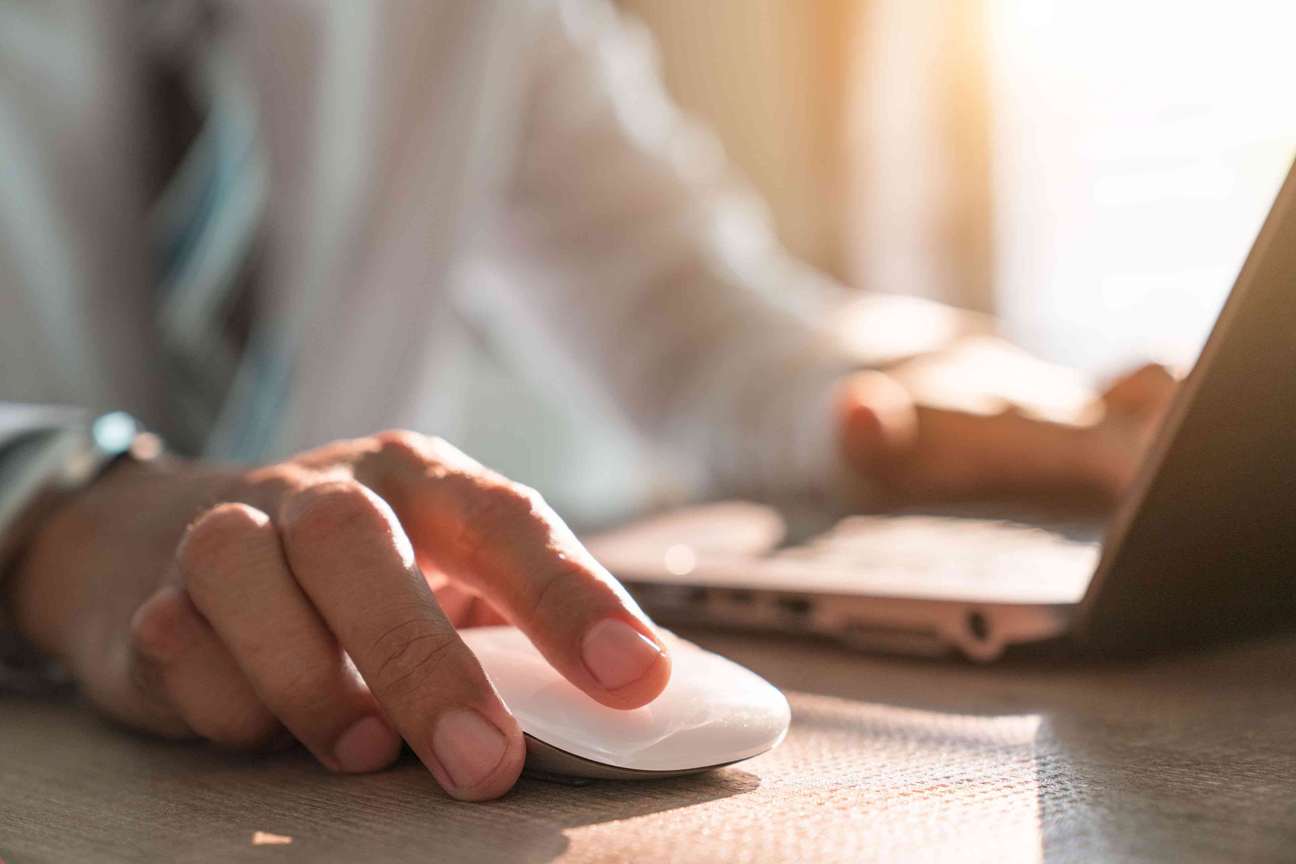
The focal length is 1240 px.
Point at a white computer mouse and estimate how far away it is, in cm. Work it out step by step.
Location: (644, 733)
Edges: (499, 692), (787, 731)
Size in the image = sqrt((787 - 499)^2 + (731 - 692)^2) = 291 px
Physical size: about 6.0 cm
Distance = focal length * physical size / size in the image = 1240 * 6.0 / 291 = 25.6 cm
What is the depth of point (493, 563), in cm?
28.7
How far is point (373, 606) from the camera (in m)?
0.270
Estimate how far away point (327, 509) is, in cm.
28.7
